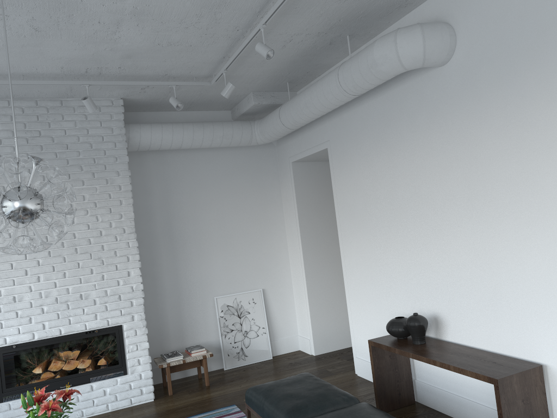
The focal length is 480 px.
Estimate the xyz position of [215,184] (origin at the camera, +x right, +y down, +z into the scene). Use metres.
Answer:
(-0.80, -0.31, 6.11)

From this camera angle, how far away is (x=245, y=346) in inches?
237

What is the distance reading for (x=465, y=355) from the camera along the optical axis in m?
3.36

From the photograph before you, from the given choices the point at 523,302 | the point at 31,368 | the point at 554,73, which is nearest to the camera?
the point at 554,73

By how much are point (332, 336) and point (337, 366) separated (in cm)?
67

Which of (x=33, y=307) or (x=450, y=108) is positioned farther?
(x=33, y=307)

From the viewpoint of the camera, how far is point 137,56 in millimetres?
4065

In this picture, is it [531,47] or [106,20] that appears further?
[106,20]

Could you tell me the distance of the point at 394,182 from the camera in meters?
4.22

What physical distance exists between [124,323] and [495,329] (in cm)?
354

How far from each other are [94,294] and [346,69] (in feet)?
10.8

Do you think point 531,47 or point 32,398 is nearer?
point 32,398

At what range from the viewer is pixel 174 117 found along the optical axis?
597cm

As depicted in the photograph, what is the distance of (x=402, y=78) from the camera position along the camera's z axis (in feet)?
13.1

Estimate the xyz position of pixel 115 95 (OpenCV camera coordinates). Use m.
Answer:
(-1.71, -1.19, 5.06)

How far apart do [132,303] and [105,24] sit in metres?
2.84

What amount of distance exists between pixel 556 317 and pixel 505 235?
580 mm

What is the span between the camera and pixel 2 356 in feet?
14.9

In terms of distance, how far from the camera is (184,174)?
596 cm

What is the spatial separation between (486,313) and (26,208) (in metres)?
3.03

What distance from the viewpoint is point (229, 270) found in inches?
240

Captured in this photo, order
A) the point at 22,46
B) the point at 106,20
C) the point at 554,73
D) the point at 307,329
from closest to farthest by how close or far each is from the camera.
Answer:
1. the point at 554,73
2. the point at 106,20
3. the point at 22,46
4. the point at 307,329

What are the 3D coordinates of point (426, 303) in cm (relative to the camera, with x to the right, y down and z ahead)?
(123, 78, 399)
